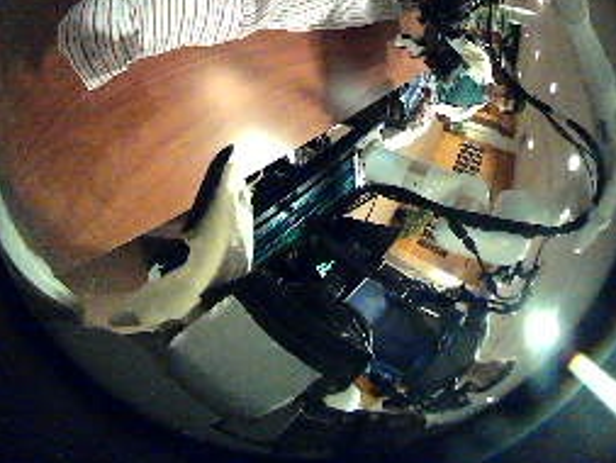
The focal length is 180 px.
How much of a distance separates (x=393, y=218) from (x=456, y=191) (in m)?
4.832

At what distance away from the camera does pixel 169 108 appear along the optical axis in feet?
0.324

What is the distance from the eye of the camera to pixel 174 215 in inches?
6.66

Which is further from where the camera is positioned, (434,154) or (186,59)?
(434,154)

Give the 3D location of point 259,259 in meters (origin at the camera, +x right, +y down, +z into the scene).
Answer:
(-0.099, 0.063, 0.413)

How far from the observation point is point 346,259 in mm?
424

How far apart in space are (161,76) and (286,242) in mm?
385

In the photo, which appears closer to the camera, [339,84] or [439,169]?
[339,84]

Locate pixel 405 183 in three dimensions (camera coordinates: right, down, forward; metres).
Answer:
(0.222, -0.089, 0.392)

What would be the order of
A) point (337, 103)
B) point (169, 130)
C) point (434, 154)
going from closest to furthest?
point (169, 130) < point (337, 103) < point (434, 154)

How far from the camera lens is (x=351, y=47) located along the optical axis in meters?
0.152

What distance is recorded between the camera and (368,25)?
0.453 feet

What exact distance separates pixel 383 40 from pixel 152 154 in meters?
0.367

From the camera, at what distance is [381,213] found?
150.03 inches

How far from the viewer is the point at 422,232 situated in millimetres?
4393

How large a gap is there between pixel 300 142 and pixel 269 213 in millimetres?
161

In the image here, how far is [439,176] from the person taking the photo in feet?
1.145

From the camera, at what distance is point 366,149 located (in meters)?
0.416

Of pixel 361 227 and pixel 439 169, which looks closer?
pixel 439 169

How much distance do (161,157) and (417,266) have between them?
5.137m

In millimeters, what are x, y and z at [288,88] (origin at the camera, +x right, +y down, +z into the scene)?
(-22, -139, 147)

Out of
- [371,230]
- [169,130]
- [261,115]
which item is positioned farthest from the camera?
[371,230]

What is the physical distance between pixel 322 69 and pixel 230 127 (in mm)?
130
